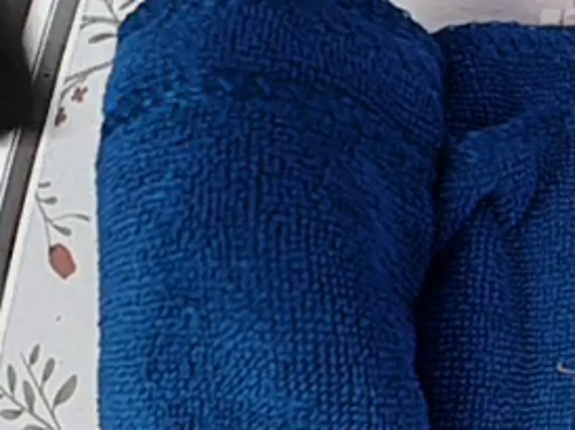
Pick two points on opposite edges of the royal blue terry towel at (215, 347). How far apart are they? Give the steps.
Actual size: about 4.0 cm
Edges: (102, 344), (414, 353)
Size in pixels = sqrt((414 - 102)^2 + (353 - 344)^2) = 312 px
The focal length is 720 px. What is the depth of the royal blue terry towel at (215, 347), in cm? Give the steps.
Distance from the camera = focal length * actual size / size in pixels = 720 * 4.0 / 312 = 9.2 cm
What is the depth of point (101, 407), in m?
0.092
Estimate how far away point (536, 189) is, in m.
0.110
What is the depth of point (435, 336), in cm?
10.4
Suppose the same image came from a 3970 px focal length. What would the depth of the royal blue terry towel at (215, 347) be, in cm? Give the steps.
Distance from the camera = focal length * actual size / size in pixels = 3970 * 4.0 / 312 = 50.9 cm
